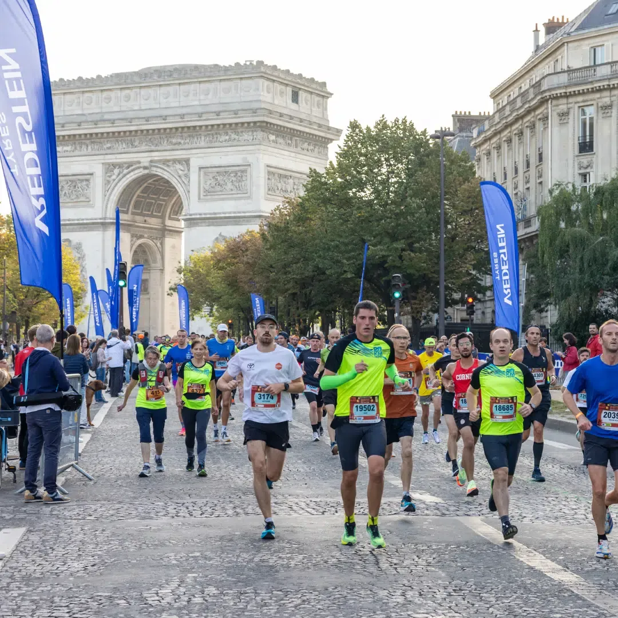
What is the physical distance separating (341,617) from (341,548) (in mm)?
2181

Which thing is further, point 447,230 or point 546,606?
point 447,230

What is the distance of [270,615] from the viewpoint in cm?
686

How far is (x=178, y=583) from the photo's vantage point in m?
7.76

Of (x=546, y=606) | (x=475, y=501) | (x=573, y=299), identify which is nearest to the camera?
(x=546, y=606)

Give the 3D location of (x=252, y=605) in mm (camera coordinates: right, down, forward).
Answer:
(-315, 1660, 7113)

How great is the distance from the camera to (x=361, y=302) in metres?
9.05

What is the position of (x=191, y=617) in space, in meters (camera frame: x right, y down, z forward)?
(-0.63, 1.66, 6.84)

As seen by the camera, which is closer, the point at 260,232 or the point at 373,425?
the point at 373,425

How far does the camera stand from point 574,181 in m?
57.4

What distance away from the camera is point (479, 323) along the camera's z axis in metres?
68.2

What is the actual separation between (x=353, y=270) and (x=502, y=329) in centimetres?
4151

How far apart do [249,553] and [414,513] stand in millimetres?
2369

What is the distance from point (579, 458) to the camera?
16.3 metres

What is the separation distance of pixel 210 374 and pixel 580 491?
4424 mm

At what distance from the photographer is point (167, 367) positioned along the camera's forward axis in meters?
15.2

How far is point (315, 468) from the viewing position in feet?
48.7

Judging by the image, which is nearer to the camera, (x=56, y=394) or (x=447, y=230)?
(x=56, y=394)

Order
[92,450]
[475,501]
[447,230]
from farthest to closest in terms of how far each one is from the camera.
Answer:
[447,230]
[92,450]
[475,501]

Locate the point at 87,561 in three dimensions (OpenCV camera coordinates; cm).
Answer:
(-149, 170, 855)

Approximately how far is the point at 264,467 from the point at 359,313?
4.69 ft

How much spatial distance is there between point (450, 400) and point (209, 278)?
6377cm

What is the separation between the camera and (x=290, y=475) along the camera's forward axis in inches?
552
